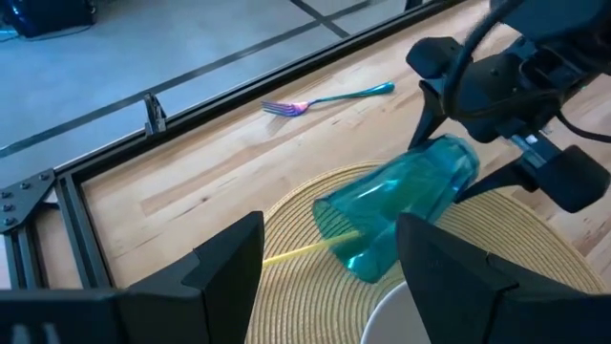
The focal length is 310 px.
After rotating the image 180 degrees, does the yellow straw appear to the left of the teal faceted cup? no
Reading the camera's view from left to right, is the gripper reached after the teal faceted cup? no
